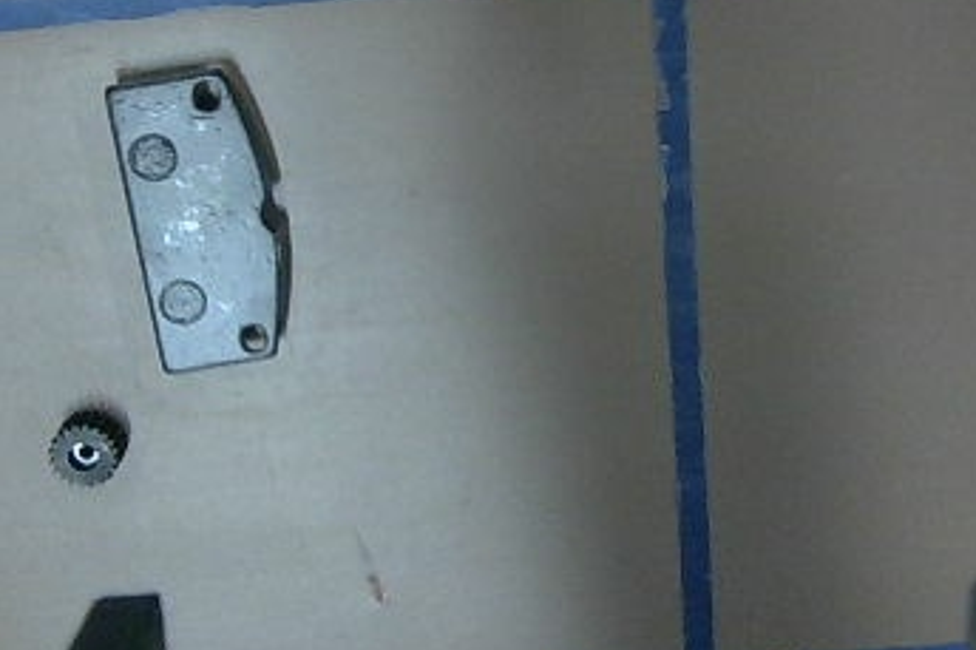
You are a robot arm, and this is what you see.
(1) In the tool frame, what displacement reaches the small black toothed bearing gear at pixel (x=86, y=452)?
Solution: Left by 0.128 m; down by 0.064 m; forward by 0.237 m
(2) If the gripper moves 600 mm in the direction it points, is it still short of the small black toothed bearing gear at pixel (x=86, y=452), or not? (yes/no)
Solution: No
